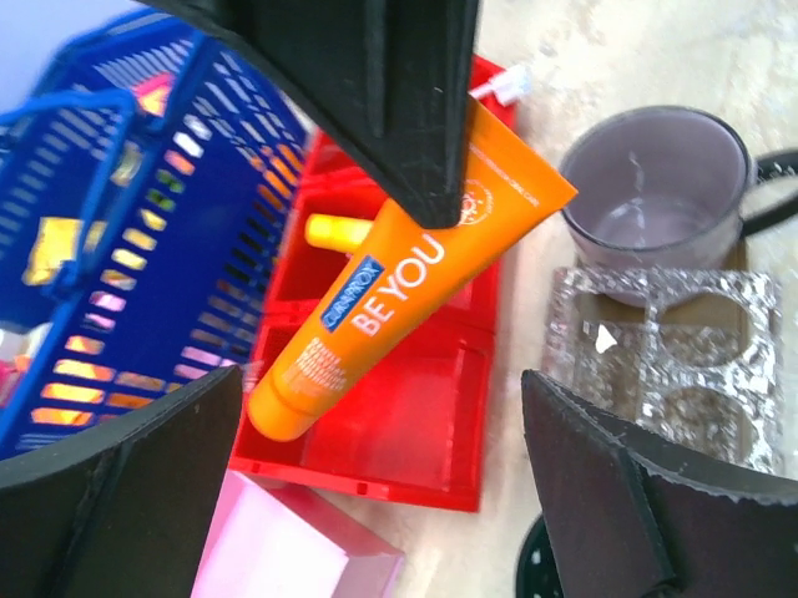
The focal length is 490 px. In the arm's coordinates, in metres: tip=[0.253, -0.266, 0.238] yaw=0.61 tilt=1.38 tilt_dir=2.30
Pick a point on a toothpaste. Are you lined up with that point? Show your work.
Toothpaste: pixel (399, 274)
Where the gripper would land, going straight down: (559, 481)
Offset right in the image ≈ 0.007 m, ignoring height (the point only appears left of the landing spot because of the viewpoint)
Offset up in the image ≈ 0.035 m
Image right, in the arm's axes = (cos(yaw), sin(yaw)) = (cos(0.61), sin(0.61)) = (0.820, 0.573)
Image up, in the arm's axes = (-sin(yaw), cos(yaw)) = (-0.573, 0.820)
Move = offset right × image right + offset up × image up = 0.007 × (0.820, 0.573) + 0.035 × (-0.573, 0.820) = (-0.014, 0.033) m
Goal = tip + move = (0.253, -0.266) + (-0.014, 0.033) = (0.239, -0.233) m
Distance to move = √((-0.014)² + 0.033²) = 0.036 m
Lined up (within 0.02 m)? 0.036 ≥ 0.02, so no
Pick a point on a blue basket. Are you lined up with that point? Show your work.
Blue basket: pixel (112, 249)
Where the gripper would land, going straight down: (559, 481)
Offset right in the image ≈ -0.228 m
Offset up in the image ≈ 0.138 m
Image right, in the arm's axes = (cos(yaw), sin(yaw)) = (cos(0.61), sin(0.61)) = (0.820, 0.573)
Image up, in the arm's axes = (-sin(yaw), cos(yaw)) = (-0.573, 0.820)
Move = offset right × image right + offset up × image up = -0.228 × (0.820, 0.573) + 0.138 × (-0.573, 0.820) = (-0.266, -0.017) m
Goal = tip + move = (0.253, -0.266) + (-0.266, -0.017) = (-0.013, -0.283) m
Distance to move = √((-0.266)² + (-0.017)²) = 0.267 m
Lined up (within 0.02 m)? 0.267 ≥ 0.02, so no
